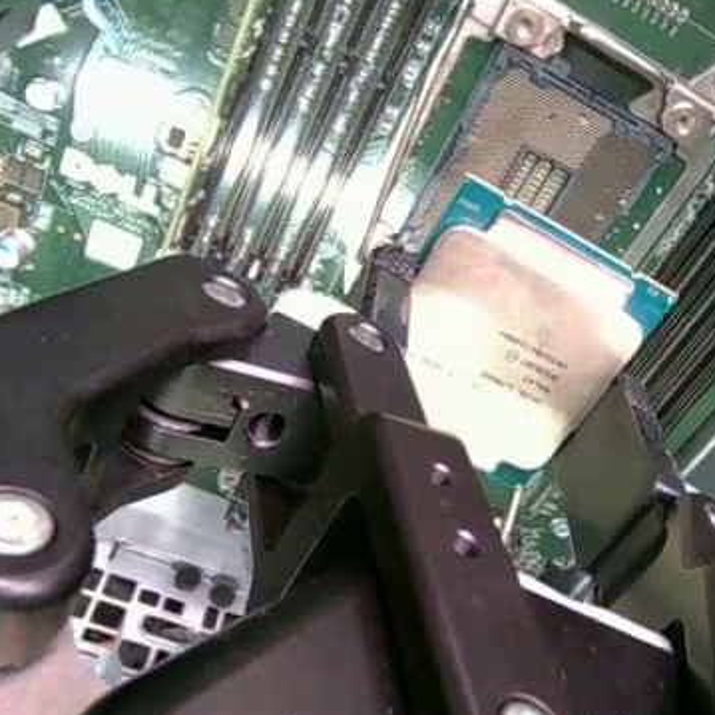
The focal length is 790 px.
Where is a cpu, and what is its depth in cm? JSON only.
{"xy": [534, 343], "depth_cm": 14.6}
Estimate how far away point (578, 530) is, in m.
0.144
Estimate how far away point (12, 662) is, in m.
0.061
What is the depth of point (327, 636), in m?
0.069
